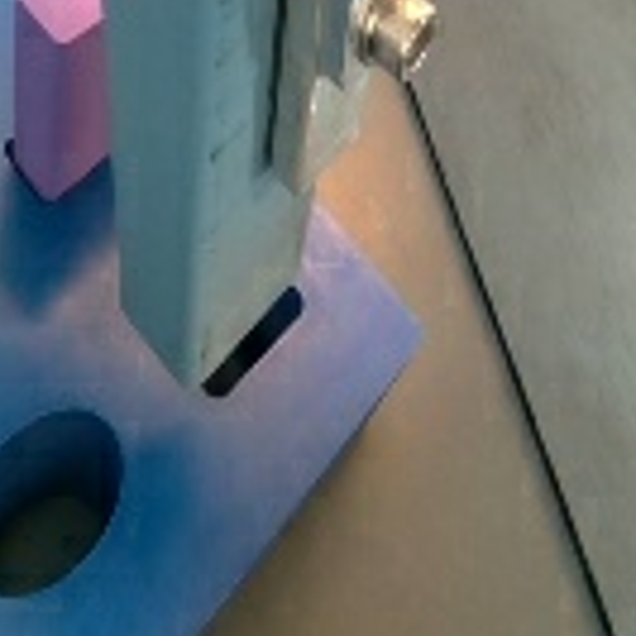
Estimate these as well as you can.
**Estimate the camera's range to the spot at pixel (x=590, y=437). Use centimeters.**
30.3

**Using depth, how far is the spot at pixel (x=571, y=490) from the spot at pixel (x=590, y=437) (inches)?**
0.7

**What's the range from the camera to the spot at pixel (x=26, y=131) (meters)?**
0.209

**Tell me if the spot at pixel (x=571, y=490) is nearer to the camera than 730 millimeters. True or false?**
true

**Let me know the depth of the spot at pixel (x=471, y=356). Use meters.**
0.321

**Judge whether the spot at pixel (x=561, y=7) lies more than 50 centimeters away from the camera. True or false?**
false

